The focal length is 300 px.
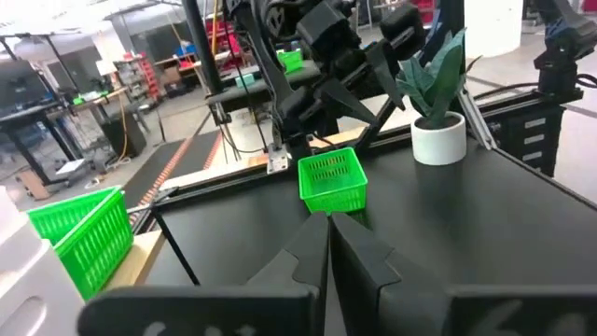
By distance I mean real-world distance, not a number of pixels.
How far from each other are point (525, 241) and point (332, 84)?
310 mm

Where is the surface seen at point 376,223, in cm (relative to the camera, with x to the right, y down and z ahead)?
(11.9, 8.3, 47.7)

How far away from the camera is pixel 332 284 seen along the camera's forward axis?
15.58 inches

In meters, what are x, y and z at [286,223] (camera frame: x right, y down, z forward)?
(-0.025, 0.093, 0.538)

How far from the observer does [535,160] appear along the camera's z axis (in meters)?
0.707

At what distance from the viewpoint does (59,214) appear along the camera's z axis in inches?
12.20

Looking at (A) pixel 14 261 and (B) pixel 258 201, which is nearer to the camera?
(A) pixel 14 261

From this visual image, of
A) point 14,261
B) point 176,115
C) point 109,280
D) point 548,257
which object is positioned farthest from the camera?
point 176,115

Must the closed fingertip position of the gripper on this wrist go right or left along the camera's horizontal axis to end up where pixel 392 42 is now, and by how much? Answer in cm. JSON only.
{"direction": "right", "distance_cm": 9.5}

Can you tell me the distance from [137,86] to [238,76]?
3.727 meters

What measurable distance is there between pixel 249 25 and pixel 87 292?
1.814 ft

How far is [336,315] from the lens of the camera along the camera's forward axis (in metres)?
0.355

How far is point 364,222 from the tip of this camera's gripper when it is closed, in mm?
393

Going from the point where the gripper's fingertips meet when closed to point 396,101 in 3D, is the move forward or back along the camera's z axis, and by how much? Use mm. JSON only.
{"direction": "forward", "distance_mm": 213}

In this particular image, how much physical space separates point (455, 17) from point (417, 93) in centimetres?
15.7

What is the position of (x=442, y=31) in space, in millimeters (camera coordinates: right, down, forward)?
(266, -263, 563)

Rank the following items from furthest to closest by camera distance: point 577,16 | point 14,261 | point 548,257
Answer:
point 577,16
point 548,257
point 14,261

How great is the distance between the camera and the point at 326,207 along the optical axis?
0.516 meters

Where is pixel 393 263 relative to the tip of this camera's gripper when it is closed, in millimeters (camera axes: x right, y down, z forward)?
(10, 1, -43)

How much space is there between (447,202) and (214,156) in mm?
2642

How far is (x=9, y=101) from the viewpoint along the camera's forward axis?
3.227 m

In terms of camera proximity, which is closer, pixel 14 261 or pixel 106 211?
pixel 14 261

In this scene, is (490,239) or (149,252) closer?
(149,252)

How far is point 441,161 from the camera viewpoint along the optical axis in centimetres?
57.0

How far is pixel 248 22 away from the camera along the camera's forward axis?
621mm

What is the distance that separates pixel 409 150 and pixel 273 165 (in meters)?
0.307

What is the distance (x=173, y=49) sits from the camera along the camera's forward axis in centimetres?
425.2
